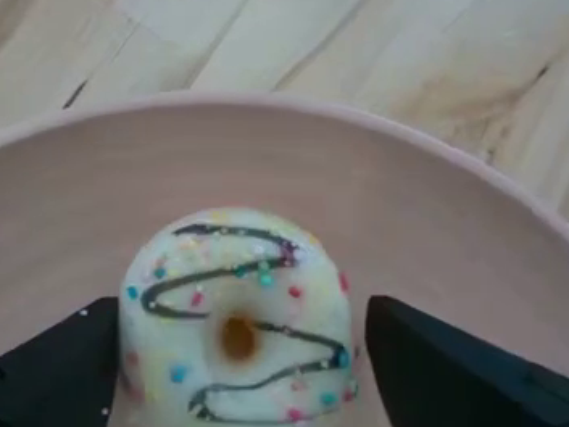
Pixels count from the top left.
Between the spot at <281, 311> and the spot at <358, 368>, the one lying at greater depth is the spot at <358, 368>.
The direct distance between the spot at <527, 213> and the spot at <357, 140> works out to 3.8 cm.
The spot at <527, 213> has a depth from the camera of 11.3 cm.
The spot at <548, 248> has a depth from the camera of 11.5 cm.
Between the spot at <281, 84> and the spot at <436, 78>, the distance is 3.5 cm.
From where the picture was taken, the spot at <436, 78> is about 12.2 cm away.
